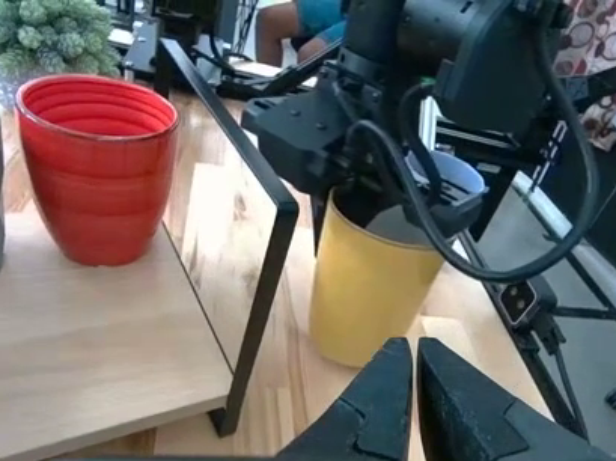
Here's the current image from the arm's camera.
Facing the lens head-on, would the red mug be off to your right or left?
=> Right.
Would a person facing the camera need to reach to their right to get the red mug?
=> Yes.
